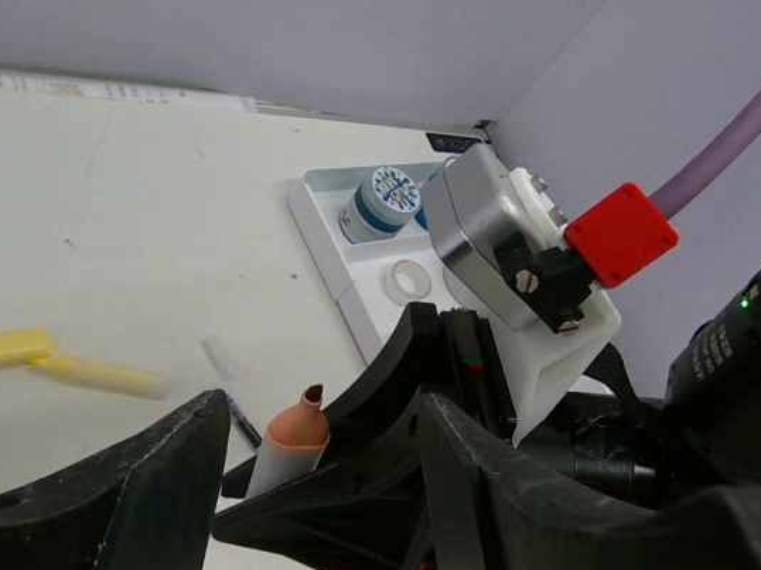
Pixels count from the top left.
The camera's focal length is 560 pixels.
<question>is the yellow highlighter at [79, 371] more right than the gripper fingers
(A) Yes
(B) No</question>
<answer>B</answer>
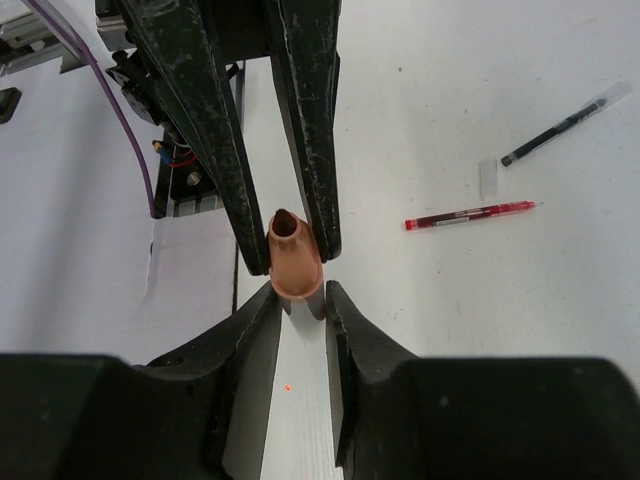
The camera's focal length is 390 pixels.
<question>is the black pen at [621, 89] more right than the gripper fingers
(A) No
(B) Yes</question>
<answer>B</answer>
